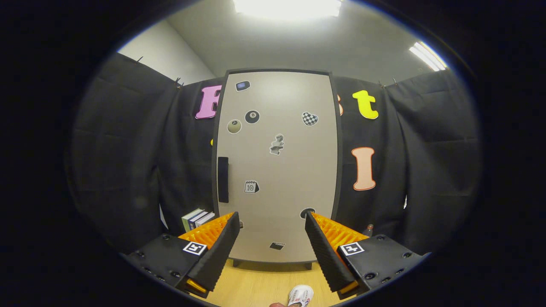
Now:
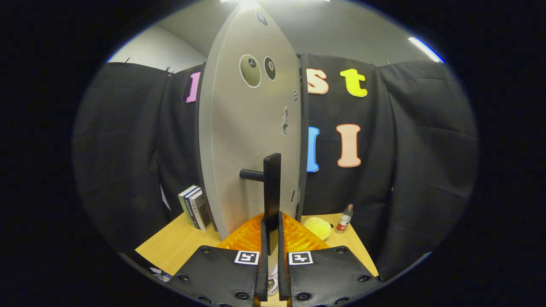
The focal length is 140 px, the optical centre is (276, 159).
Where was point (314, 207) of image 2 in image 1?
hidden
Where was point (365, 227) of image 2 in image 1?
hidden
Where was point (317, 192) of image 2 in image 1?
hidden
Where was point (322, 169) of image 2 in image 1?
hidden
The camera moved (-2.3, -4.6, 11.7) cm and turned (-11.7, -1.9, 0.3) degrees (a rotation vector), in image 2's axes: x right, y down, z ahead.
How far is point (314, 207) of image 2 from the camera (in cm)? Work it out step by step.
In image 1: hidden, so can't triangulate
Estimated depth ≈ 80.5 cm
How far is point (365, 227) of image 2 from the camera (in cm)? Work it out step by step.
In image 1: hidden, so can't triangulate
Estimated depth ≈ 75.8 cm
